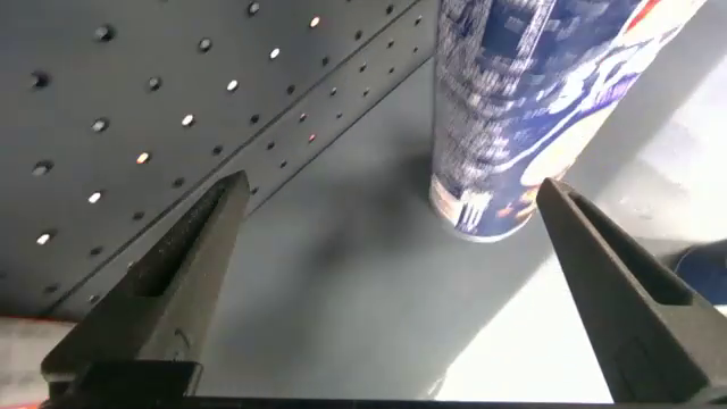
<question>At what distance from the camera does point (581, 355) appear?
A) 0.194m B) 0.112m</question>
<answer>A</answer>
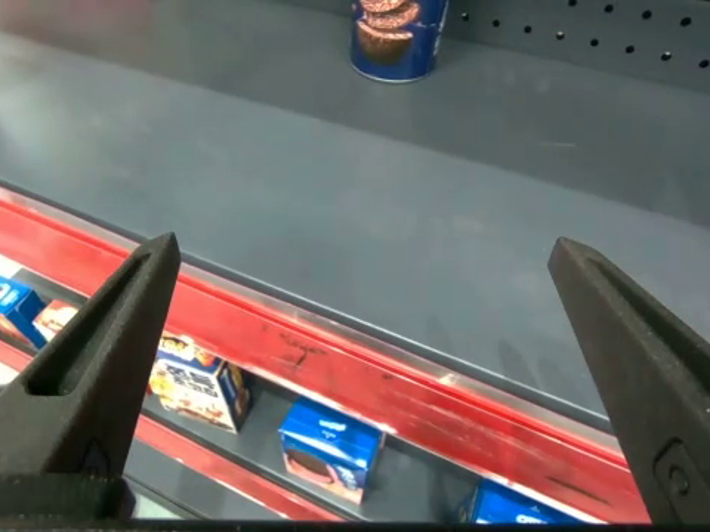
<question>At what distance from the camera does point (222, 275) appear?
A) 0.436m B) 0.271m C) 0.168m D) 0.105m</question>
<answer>B</answer>
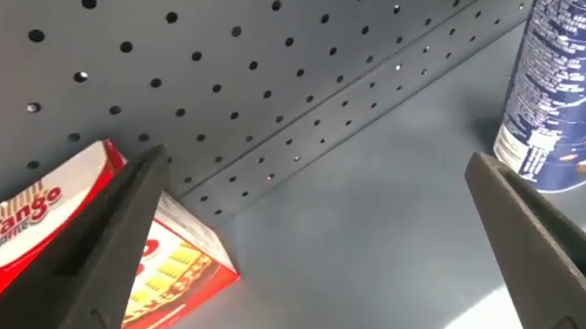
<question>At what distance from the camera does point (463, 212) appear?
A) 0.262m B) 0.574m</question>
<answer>A</answer>
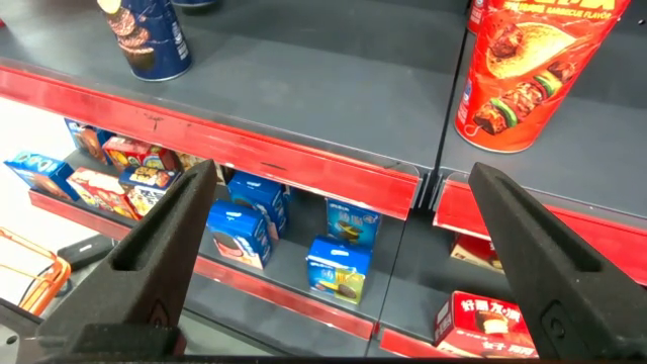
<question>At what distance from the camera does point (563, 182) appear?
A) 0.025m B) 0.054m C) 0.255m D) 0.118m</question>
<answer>C</answer>
